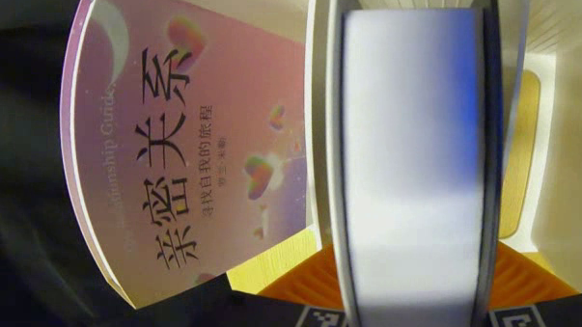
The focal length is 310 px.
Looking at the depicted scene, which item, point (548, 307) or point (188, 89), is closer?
point (548, 307)

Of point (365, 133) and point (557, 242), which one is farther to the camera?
point (557, 242)

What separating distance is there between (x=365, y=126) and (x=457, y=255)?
0.042 m

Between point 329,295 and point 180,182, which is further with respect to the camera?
point 180,182

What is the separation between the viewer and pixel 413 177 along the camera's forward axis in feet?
0.213

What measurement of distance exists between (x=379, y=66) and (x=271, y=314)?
0.277ft

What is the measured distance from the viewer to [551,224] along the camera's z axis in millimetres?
189

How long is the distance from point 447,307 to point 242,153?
137 millimetres

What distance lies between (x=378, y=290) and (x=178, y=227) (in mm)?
103

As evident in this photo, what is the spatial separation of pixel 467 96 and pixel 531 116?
0.221m

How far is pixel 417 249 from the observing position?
2.69 inches

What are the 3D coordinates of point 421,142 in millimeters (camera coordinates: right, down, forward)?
(28, -5, 63)

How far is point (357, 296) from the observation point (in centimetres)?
7.7

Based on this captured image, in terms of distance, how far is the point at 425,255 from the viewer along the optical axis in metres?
0.068

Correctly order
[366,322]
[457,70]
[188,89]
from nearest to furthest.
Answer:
1. [457,70]
2. [366,322]
3. [188,89]

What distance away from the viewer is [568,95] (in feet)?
0.537

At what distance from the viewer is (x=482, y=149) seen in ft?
0.190

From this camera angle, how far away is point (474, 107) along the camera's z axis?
57mm

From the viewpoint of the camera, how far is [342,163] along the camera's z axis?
2.77 inches

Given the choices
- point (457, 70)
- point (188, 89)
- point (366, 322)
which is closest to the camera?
point (457, 70)

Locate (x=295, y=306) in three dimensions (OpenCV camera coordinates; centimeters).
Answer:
(-0.3, 5.0, 8.9)

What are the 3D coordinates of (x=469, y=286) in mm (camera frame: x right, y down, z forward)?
(41, 39, 66)
